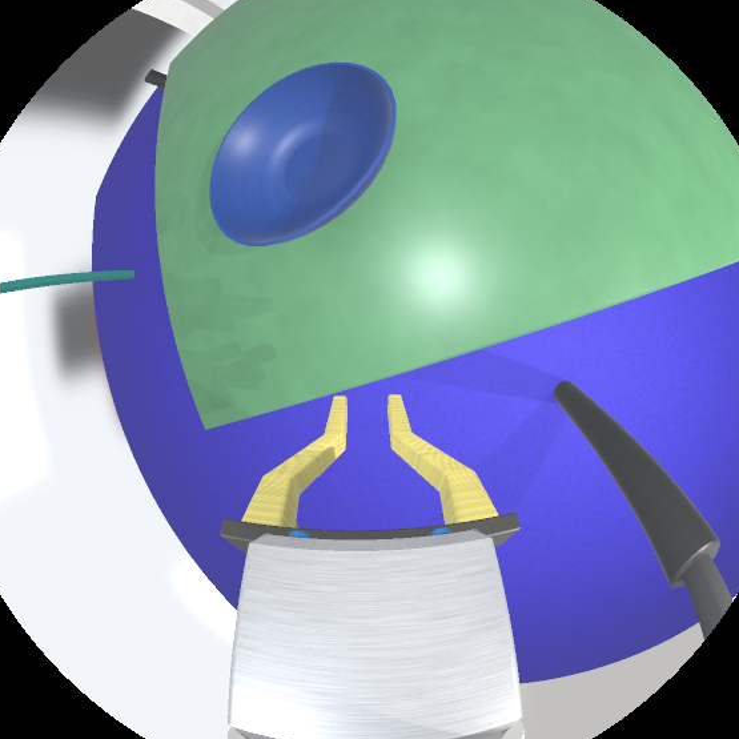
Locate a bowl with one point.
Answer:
(302, 153)

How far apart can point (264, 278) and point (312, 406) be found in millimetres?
1019

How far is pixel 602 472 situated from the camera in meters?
0.763

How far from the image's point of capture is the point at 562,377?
78.4cm

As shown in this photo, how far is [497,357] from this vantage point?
2.835 ft

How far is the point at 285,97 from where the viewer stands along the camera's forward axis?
140 mm

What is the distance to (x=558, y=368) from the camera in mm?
785

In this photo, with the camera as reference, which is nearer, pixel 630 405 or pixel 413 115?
pixel 413 115

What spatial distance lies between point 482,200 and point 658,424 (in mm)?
1258

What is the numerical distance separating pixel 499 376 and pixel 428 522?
0.761 meters

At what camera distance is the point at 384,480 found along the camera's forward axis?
3.749 ft

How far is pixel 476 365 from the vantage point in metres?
0.898

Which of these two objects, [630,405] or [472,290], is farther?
[630,405]

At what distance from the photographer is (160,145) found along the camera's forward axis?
0.264 metres

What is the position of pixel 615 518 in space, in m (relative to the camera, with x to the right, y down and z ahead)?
(1.169, 0.708, 0.748)

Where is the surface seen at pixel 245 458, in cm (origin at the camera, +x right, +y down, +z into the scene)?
(-77.1, 55.6, 149.3)

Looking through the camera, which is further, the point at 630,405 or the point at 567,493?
the point at 567,493

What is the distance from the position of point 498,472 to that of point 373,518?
0.667m
